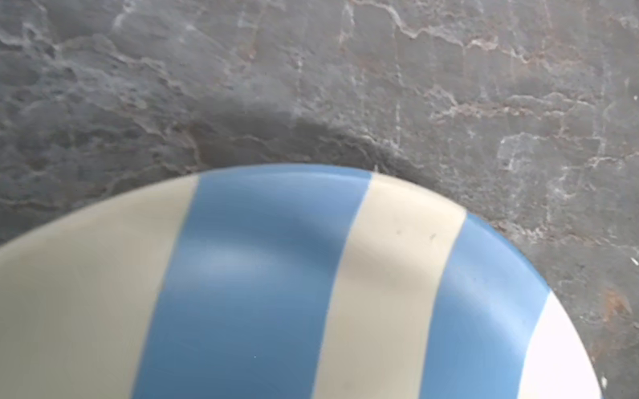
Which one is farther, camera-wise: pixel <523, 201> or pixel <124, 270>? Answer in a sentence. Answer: Seen from the camera, of pixel <523, 201> and pixel <124, 270> the further one is pixel <523, 201>.
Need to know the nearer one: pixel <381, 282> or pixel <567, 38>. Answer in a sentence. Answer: The nearer to the camera, of pixel <381, 282> and pixel <567, 38>, is pixel <381, 282>.
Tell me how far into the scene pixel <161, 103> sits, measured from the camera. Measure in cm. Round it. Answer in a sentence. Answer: Pixel <161, 103> lies at roughly 13 cm from the camera.
